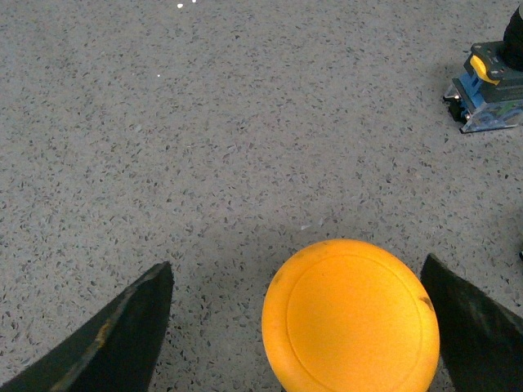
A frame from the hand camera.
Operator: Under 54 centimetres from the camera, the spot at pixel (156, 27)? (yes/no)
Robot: Yes.
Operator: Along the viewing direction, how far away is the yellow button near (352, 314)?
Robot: 7.2 centimetres.
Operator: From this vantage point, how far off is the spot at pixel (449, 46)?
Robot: 22.0 centimetres.
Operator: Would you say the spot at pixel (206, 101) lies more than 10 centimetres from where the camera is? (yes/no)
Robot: Yes.
